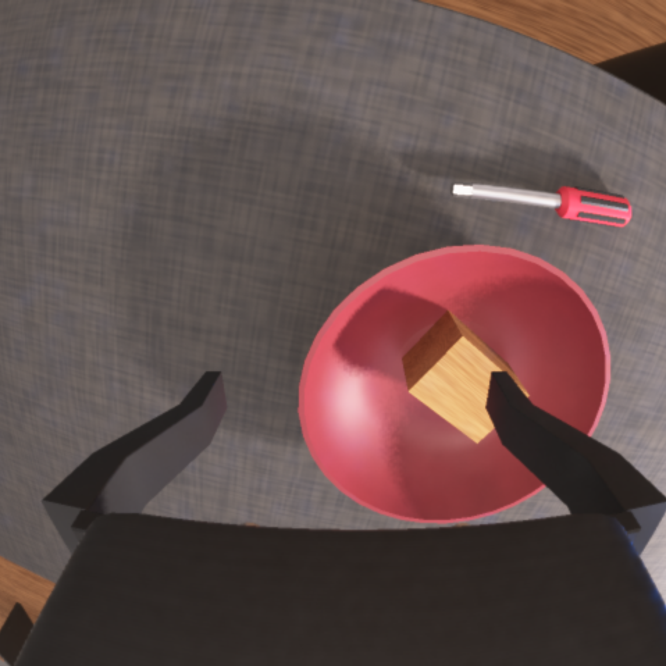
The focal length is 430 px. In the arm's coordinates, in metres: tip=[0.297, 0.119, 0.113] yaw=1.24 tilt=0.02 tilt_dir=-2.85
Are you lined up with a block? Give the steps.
Block: at (455, 374)
Where the gripper would land: (357, 306)
Error right in the image: about 0.049 m
Error up in the image: about -0.031 m
Image right, in the arm's axes = (cos(yaw), sin(yaw)) = (cos(1.24), sin(1.24)) = (0.325, 0.946)
Image up, in the arm's axes = (-sin(yaw), cos(yaw)) = (-0.946, 0.325)
Move = error right * image right + error up * image up = 0.049 * (0.325, 0.946) + (-0.031) * (-0.946, 0.325) = (0.045, 0.036) m
Target = tip + move = (0.297, 0.119) + (0.045, 0.036) = (0.342, 0.155) m
Length of the move = sqrt(0.045^2 + 0.036^2) = 0.058 m
Lined up (within 0.02 m)? 0.058 >= 0.02, so no
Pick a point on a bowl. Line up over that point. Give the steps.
Bowl: at (405, 435)
Where the gripper would land: (357, 306)
Error right in the image: about 0.031 m
Error up in the image: about -0.095 m
Image right, in the arm's axes = (cos(yaw), sin(yaw)) = (cos(1.24), sin(1.24)) = (0.325, 0.946)
Image up, in the arm's axes = (-sin(yaw), cos(yaw)) = (-0.946, 0.325)
Move = error right * image right + error up * image up = 0.031 * (0.325, 0.946) + (-0.095) * (-0.946, 0.325) = (0.100, -0.002) m
Target = tip + move = (0.297, 0.119) + (0.100, -0.002) = (0.397, 0.117) m
Length of the move = sqrt(0.100^2 + (-0.002)^2) = 0.100 m
Lined up already (within 0.02 m)? 0.100 >= 0.02, so no
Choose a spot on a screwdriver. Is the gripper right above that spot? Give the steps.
Screwdriver: at (563, 202)
Where the gripper would land: (357, 306)
Error right in the image: about 0.109 m
Error up in the image: about 0.055 m
Image right, in the arm's axes = (cos(yaw), sin(yaw)) = (cos(1.24), sin(1.24)) = (0.325, 0.946)
Image up, in the arm's axes = (-sin(yaw), cos(yaw)) = (-0.946, 0.325)
Move = error right * image right + error up * image up = 0.109 * (0.325, 0.946) + 0.055 * (-0.946, 0.325) = (-0.017, 0.121) m
Target = tip + move = (0.297, 0.119) + (-0.017, 0.121) = (0.280, 0.240) m
Length of the move = sqrt((-0.017)^2 + 0.121^2) = 0.122 m
Lined up (within 0.02 m)? 0.122 >= 0.02, so no
